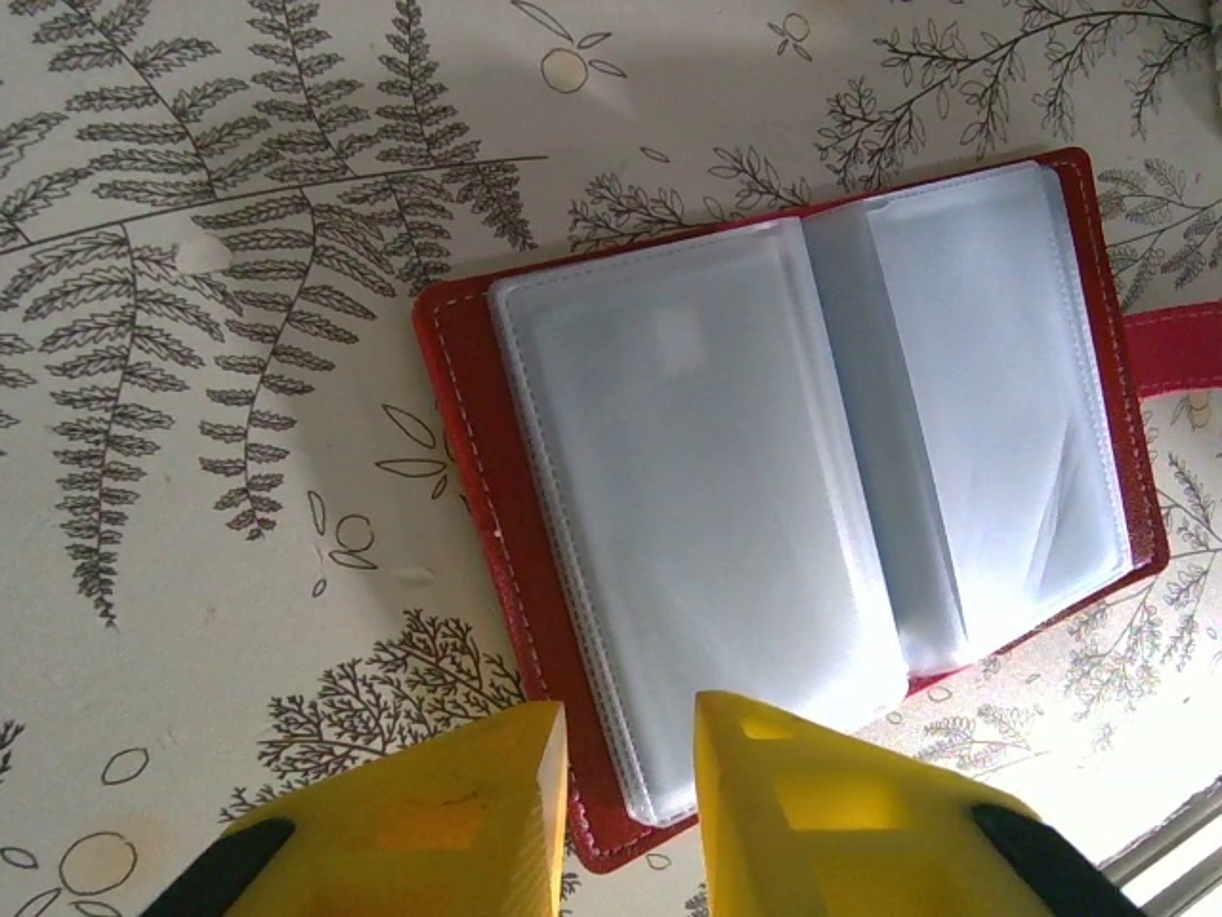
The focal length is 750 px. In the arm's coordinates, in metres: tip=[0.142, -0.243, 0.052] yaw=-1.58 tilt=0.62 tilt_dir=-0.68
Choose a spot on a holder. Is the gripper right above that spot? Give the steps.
Holder: pixel (764, 480)
Spot straight below the gripper: (555, 675)
Gap right in the image: about 0.038 m
Gap up in the image: about 0.031 m
Image right, in the arm's axes = (cos(yaw), sin(yaw)) = (cos(-1.58), sin(-1.58)) = (-0.009, -1.000)
Image up, in the arm's axes = (-sin(yaw), cos(yaw)) = (1.000, -0.009)
Move = gap right * image right + gap up * image up = 0.038 * (-0.009, -1.000) + 0.031 * (1.000, -0.009) = (0.031, -0.038) m
New position = tip + move = (0.142, -0.243) + (0.031, -0.038) = (0.173, -0.281) m
Distance to move = sqrt(0.031^2 + (-0.038)^2) = 0.049 m
Lined up (within 0.02 m)? 0.049 >= 0.02, so no
